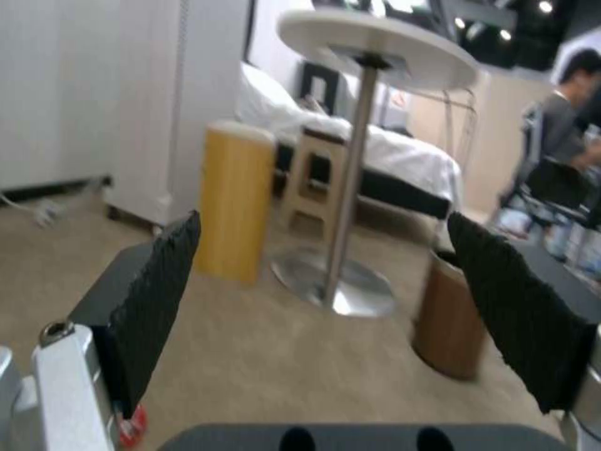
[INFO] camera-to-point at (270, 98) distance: 2.40 meters
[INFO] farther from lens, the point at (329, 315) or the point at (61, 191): the point at (61, 191)
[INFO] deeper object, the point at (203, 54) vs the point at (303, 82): the point at (303, 82)
